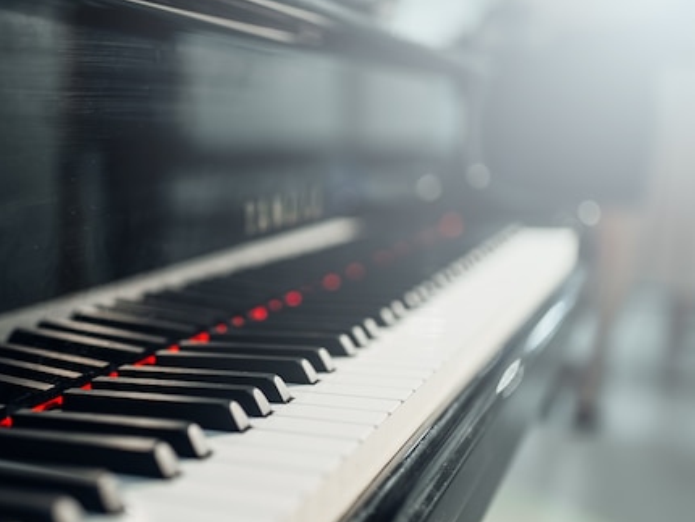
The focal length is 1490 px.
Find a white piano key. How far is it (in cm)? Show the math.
Location: (317, 427)
Endpoints: (257, 424), (372, 432)
Span in the image = sqrt((372 - 257)^2 + (432 - 424)^2) = 115 px
Physical span ≈ 4.6 cm
Depth = focal length * physical span / span in the image = 1490 * 4.6 / 115 = 59.6 cm
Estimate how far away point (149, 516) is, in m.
0.489
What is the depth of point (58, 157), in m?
0.663
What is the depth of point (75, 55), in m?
0.671
